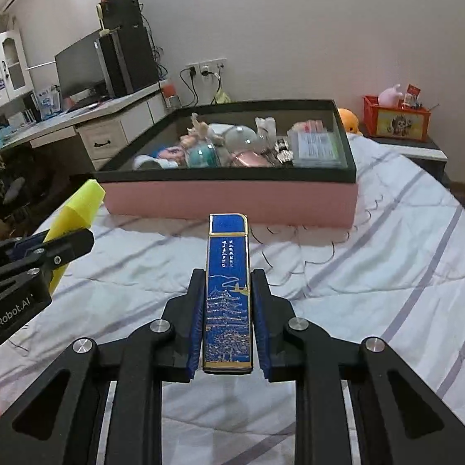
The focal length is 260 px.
(1) If the red crate seen at (408, 124) were pushed directly toward the centre of the photo, which way would it move in the image, right or left?
Solution: left
(2) Which side of centre, right or left, is the only one the dark monitor is present in?
Solution: left
